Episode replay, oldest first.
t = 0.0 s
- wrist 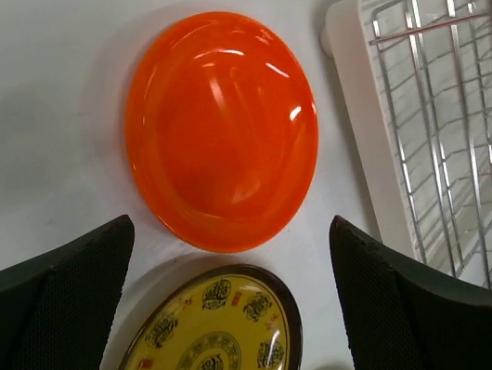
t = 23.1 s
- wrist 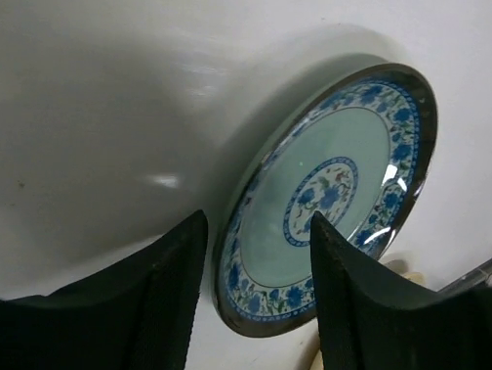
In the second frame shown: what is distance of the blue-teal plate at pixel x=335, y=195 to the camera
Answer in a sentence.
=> The depth is 200 millimeters.
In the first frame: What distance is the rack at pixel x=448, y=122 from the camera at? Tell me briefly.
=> 402 millimeters.
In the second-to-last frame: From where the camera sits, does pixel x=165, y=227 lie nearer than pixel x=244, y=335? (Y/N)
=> Y
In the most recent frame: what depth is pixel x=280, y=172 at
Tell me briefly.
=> Approximately 163 millimeters.
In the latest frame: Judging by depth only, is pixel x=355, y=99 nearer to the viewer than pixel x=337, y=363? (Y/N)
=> N
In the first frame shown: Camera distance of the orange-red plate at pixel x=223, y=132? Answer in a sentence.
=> The orange-red plate at pixel x=223, y=132 sits about 240 millimeters away.
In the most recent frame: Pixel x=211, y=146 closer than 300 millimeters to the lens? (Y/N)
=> Y
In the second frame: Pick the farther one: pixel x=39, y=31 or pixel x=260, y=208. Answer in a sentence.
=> Pixel x=260, y=208 is deeper.
